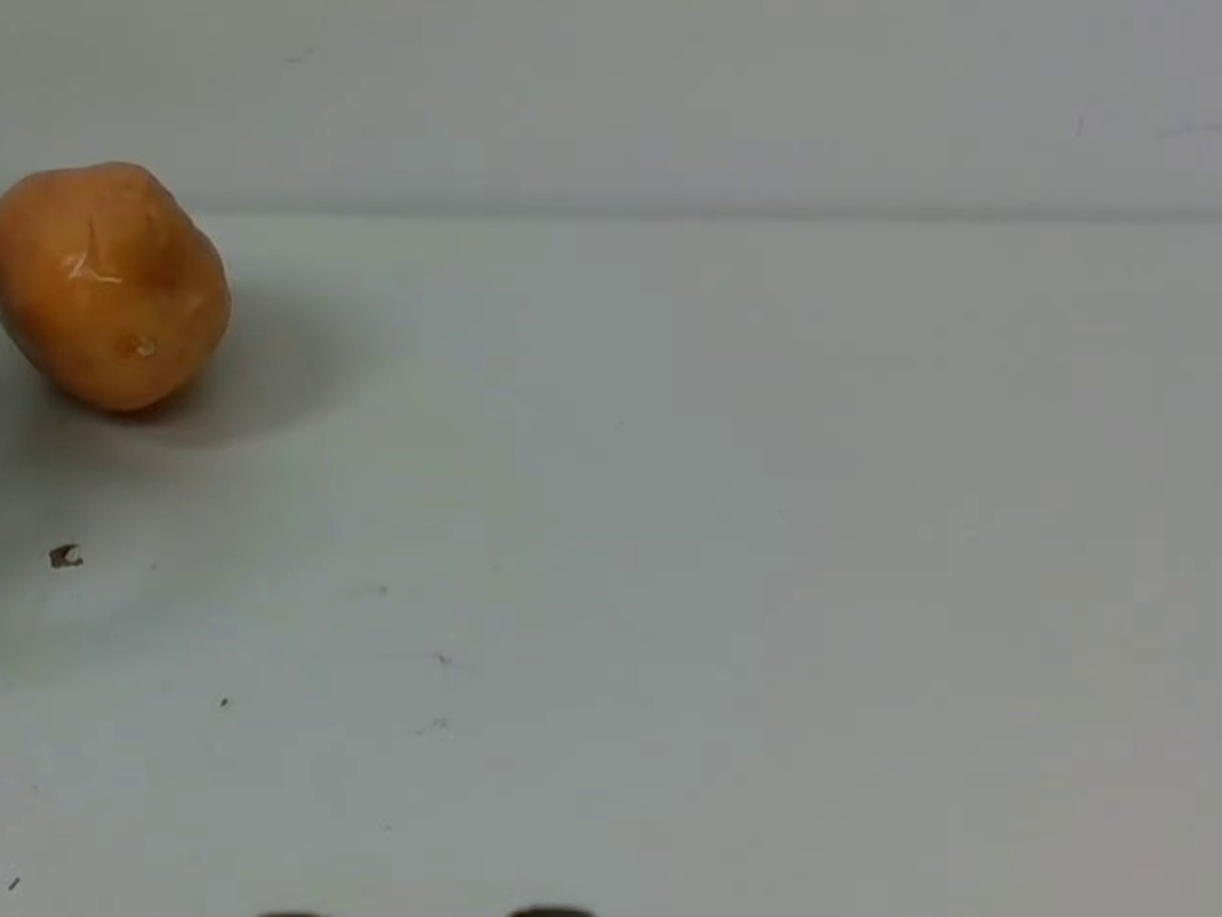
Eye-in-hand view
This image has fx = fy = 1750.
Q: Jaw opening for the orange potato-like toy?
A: About 2.8 inches, judging by the image.
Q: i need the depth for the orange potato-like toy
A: It's roughly 17.5 inches from the lens.
